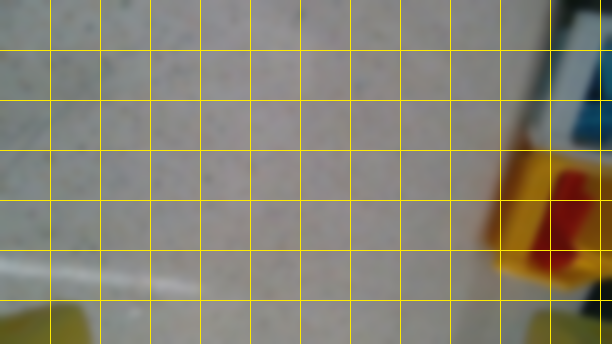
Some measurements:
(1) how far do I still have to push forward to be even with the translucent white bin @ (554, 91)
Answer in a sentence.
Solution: Projected onto the approach axis, the distance from the fingertips to the translucent white bin @ (554, 91) comes to 30.6cm.
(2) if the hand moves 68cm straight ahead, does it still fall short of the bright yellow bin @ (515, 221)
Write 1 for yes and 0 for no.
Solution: 0
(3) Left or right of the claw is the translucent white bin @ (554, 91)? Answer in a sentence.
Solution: To reach the translucent white bin @ (554, 91), the hand has to go right.
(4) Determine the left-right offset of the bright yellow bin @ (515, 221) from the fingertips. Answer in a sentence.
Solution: To line the gripper up with the bright yellow bin @ (515, 221), it needs to move 19.3cm right.
